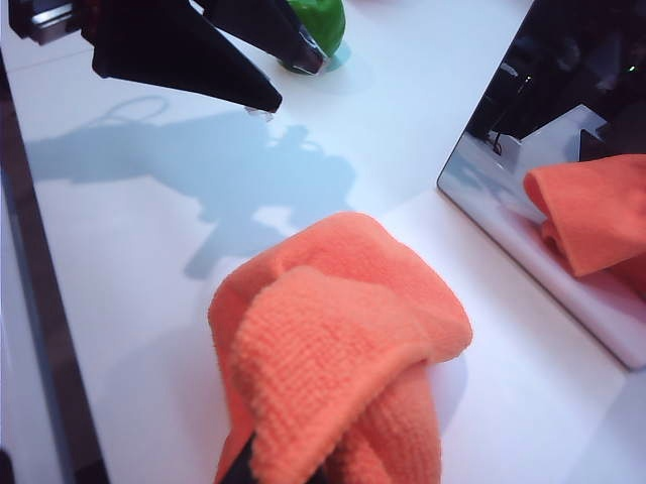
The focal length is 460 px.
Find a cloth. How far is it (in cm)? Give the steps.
Location: (593, 201)
Edge pixels: (584, 162), (584, 274)
Apparent size = 274 − 162 = 112 px
True size ≈ 6.8 cm
Distance = focal length × true size ÷ apparent size = 460 × 6.8 ÷ 112 = 27.9 cm
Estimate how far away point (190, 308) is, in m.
0.32
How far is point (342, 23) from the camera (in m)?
0.46
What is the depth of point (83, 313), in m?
0.32
